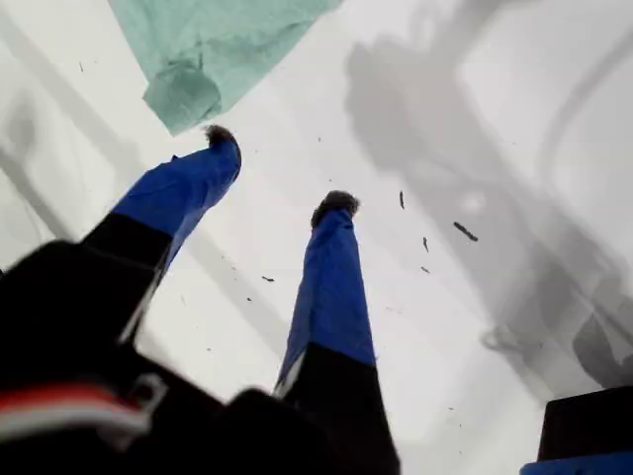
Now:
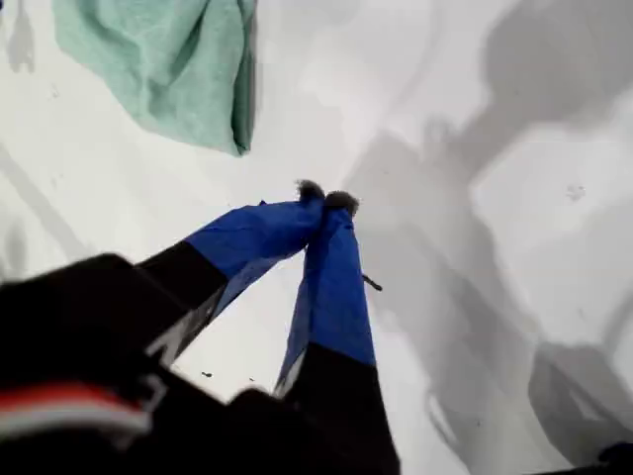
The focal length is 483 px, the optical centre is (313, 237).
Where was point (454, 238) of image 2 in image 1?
[579, 185]
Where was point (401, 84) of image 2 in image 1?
[554, 18]
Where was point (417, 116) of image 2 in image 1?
[567, 57]
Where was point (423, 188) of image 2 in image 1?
[556, 132]
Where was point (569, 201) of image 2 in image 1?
out of view
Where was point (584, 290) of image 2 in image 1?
out of view
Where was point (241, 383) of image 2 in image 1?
hidden
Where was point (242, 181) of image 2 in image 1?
[331, 94]
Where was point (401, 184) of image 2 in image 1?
[530, 125]
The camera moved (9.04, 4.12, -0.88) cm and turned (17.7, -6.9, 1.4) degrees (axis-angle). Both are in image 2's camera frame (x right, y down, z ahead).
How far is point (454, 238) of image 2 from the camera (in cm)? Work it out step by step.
In image 1: (579, 185)
Lens distortion: small
Corrected for the turn = (579, 185) rotated by (-17.7, 6.9, -1.4) degrees = (665, 330)
Parallax in x = 665 − 454 = 211 px
Pixels from centre = 665 − 313 = 352 px
Depth = (focal length × move right − pixels from centre × move ahead) ÷ parallax = (483 × 9.04 − 352 × (-0.88)) ÷ 211 = (4366.32 − (-309.76)) ÷ 211 = 4676.08 ÷ 211 = 22.2 cm
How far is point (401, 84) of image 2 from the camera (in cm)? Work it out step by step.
In image 1: (554, 18)
Lens distortion: small
Corrected for the turn = (554, 18) rotated by (-17.7, 6.9, -1.4) degrees = (602, 166)
Parallax in x = 602 − 401 = 201 px
Pixels from centre = 602 − 313 = 289 px
Depth = (focal length × move right − pixels from centre × move ahead) ÷ parallax = (483 × 9.04 − 289 × (-0.88)) ÷ 201 = (4366.32 − (-254.32)) ÷ 201 = 4620.64 ÷ 201 = 23.0 cm
